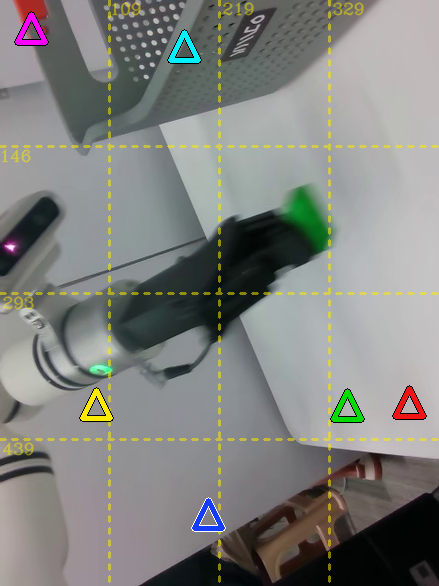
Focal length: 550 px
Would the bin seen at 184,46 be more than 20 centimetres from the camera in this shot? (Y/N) Y
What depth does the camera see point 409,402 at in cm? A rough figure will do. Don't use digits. fifty-one centimetres
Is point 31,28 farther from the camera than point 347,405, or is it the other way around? point 347,405
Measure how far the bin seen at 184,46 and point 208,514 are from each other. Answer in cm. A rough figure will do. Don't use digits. sixty-one centimetres
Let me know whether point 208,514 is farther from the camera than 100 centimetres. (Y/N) N
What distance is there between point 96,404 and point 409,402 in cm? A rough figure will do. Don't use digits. forty centimetres
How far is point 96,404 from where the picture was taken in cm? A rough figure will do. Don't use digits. seventy-three centimetres
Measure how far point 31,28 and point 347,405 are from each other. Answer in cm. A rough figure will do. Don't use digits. forty-eight centimetres
